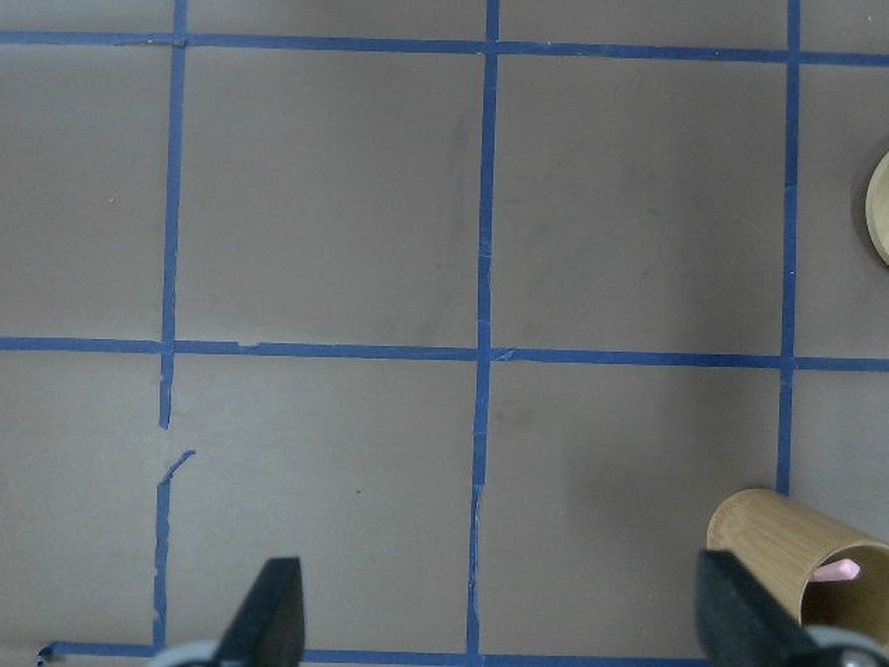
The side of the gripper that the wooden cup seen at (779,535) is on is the right.
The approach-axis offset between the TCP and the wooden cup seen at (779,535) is 25.1 cm.
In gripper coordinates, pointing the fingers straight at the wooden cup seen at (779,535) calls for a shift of 20.5 cm to the right and 9.8 cm down.
